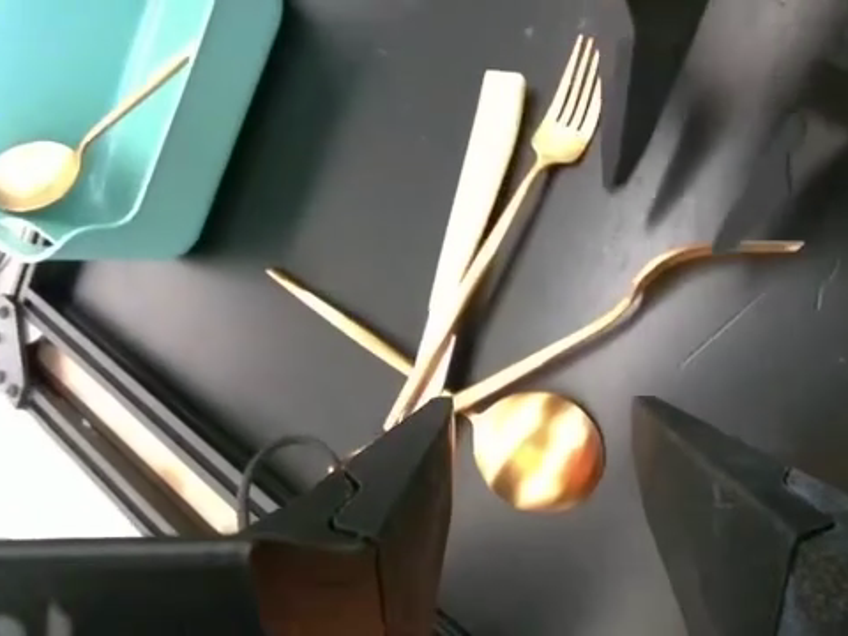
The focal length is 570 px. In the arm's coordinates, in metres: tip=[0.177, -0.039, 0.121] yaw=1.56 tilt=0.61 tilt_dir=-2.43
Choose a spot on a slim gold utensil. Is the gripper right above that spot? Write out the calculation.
Slim gold utensil: at (472, 396)
Going straight down, the gripper lands at: (658, 399)
Gap right in the picture ≈ -0.080 m
Gap up in the picture ≈ 0.000 m
Picture right, in the arm's axes = (cos(yaw), sin(yaw)) = (cos(1.56), sin(1.56)) = (0.011, 1.000)
Picture up, in the arm's axes = (-sin(yaw), cos(yaw)) = (-1.000, 0.011)
Move = gap right × picture right + gap up × picture up = -0.080 × (0.011, 1.000) + 0.000 × (-1.000, 0.011) = (-0.001, -0.080) m
Goal = tip + move = (0.177, -0.039) + (-0.001, -0.080) = (0.176, -0.119) m
Distance to move = √((-0.001)² + (-0.080)²) = 0.080 m
Lined up (within 0.02 m)? 0.080 ≥ 0.02, so no
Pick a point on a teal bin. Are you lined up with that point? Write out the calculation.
Teal bin: at (59, 53)
Going straight down, the gripper lands at: (658, 399)
Gap right in the picture ≈ -0.347 m
Gap up in the picture ≈ 0.210 m
Picture right, in the arm's axes = (cos(yaw), sin(yaw)) = (cos(1.56), sin(1.56)) = (0.011, 1.000)
Picture up, in the arm's axes = (-sin(yaw), cos(yaw)) = (-1.000, 0.011)
Move = gap right × picture right + gap up × picture up = -0.347 × (0.011, 1.000) + 0.210 × (-1.000, 0.011) = (-0.214, -0.345) m
Goal = tip + move = (0.177, -0.039) + (-0.214, -0.345) = (-0.037, -0.384) m
Distance to move = √((-0.214)² + (-0.345)²) = 0.406 m
Lined up (within 0.02 m)? 0.406 ≥ 0.02, so no
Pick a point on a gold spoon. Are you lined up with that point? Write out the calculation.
Gold spoon: at (32, 170)
Going straight down, the gripper lands at: (658, 399)
Gap right in the picture ≈ -0.349 m
Gap up in the picture ≈ 0.133 m
Picture right, in the arm's axes = (cos(yaw), sin(yaw)) = (cos(1.56), sin(1.56)) = (0.011, 1.000)
Picture up, in the arm's axes = (-sin(yaw), cos(yaw)) = (-1.000, 0.011)
Move = gap right × picture right + gap up × picture up = -0.349 × (0.011, 1.000) + 0.133 × (-1.000, 0.011) = (-0.137, -0.348) m
Goal = tip + move = (0.177, -0.039) + (-0.137, -0.348) = (0.040, -0.387) m
Distance to move = √((-0.137)² + (-0.348)²) = 0.374 m
Lined up (within 0.02 m)? 0.374 ≥ 0.02, so no
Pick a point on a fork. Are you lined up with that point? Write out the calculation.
Fork: at (566, 129)
Going straight down, the gripper lands at: (658, 399)
Gap right in the picture ≈ -0.034 m
Gap up in the picture ≈ 0.117 m
Picture right, in the arm's axes = (cos(yaw), sin(yaw)) = (cos(1.56), sin(1.56)) = (0.011, 1.000)
Picture up, in the arm's axes = (-sin(yaw), cos(yaw)) = (-1.000, 0.011)
Move = gap right × picture right + gap up × picture up = -0.034 × (0.011, 1.000) + 0.117 × (-1.000, 0.011) = (-0.117, -0.033) m
Goal = tip + move = (0.177, -0.039) + (-0.117, -0.033) = (0.060, -0.072) m
Distance to move = √((-0.117)² + (-0.033)²) = 0.122 m
Lined up (within 0.02 m)? 0.122 ≥ 0.02, so no
